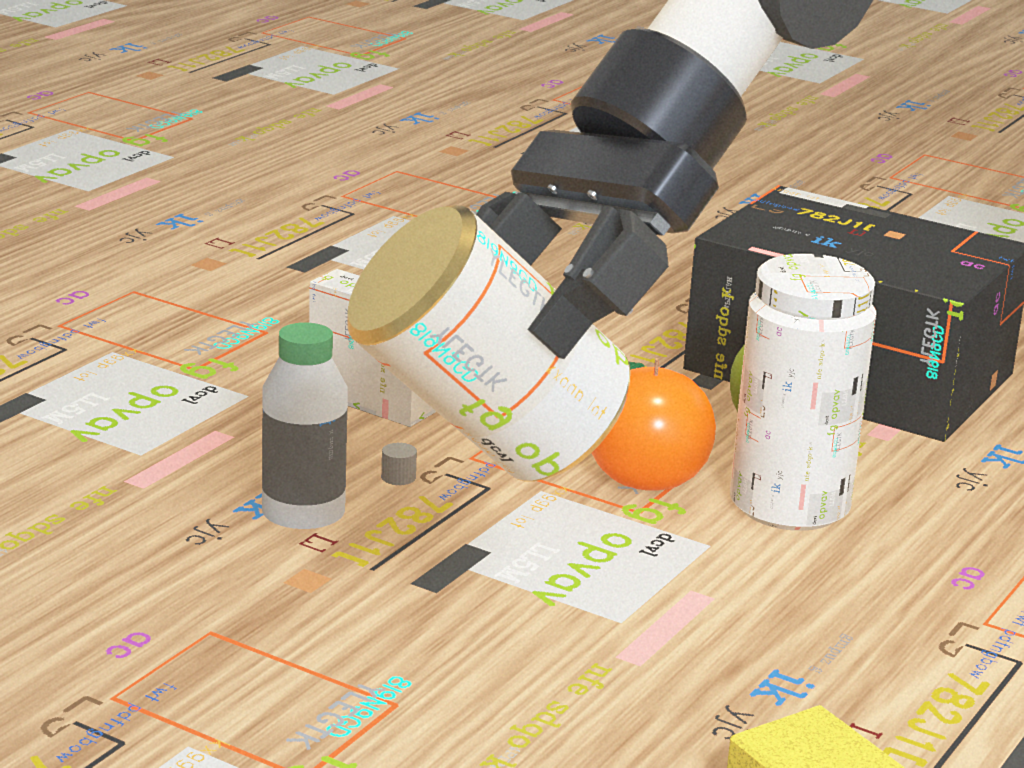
Q: The bottle at 304,431 is less than 300 cm from camera, true?
A: Yes
Q: I want to know how far the can at 482,346 is from the camera.
A: 93 cm
Q: What's the distance to the jar at 802,391 from the camera position?
A: 125 cm
Q: What's the z-distance of the cap at 399,463 from the camera?
A: 131 cm
Q: Please determine whether pixel 829,434 is closer to the camera than pixel 998,352.
A: Yes
Q: What distance is there between the jar at 802,391 and the can at 482,346?
A: 37 cm
Q: Of pixel 254,194 and pixel 953,384, is the latter farther from the camera?
A: No
